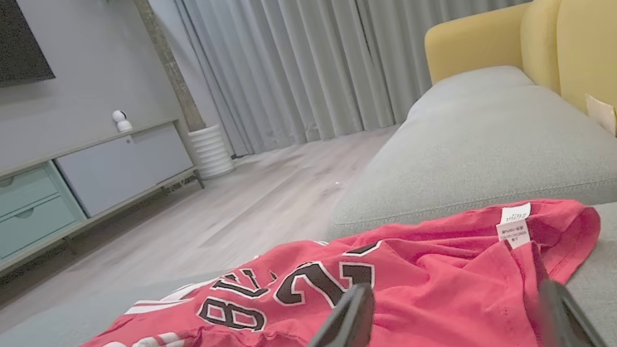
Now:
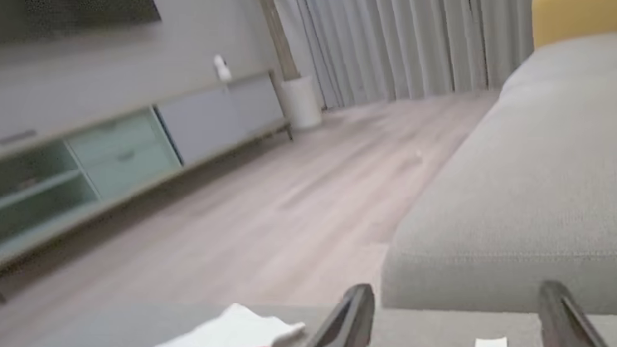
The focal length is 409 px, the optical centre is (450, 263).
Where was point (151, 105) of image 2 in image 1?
[50, 159]
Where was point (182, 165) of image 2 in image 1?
[88, 218]
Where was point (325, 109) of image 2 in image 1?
[235, 156]
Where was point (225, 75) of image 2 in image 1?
[126, 128]
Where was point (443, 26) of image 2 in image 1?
[346, 71]
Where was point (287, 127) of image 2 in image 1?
[196, 176]
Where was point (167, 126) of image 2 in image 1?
[69, 179]
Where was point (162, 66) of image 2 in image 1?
[57, 122]
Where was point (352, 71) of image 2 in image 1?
[260, 118]
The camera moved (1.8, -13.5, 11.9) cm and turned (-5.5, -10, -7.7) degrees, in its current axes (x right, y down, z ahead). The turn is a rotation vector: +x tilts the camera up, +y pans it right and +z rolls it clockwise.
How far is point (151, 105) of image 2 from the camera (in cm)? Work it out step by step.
Same point in image 1: (50, 159)
Lens distortion: too large to triangulate
Estimated depth ≈ 198.5 cm
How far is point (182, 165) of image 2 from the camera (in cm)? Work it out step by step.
Same point in image 1: (88, 218)
Lens distortion: too large to triangulate
Estimated depth ≈ 216.4 cm
